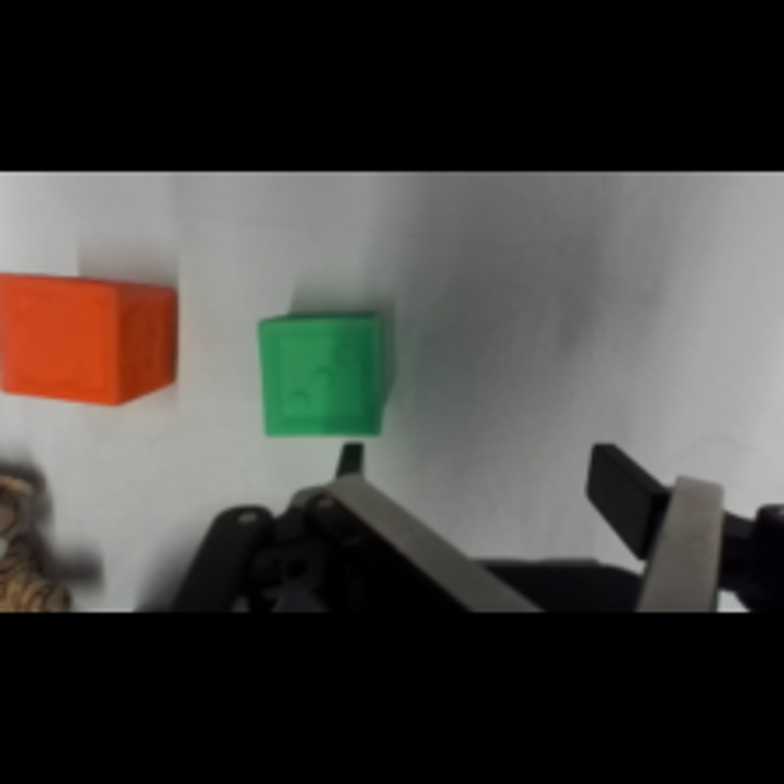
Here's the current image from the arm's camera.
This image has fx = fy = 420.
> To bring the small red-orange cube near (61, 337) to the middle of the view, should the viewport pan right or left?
left
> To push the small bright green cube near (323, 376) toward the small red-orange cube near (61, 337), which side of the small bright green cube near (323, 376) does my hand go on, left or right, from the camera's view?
right
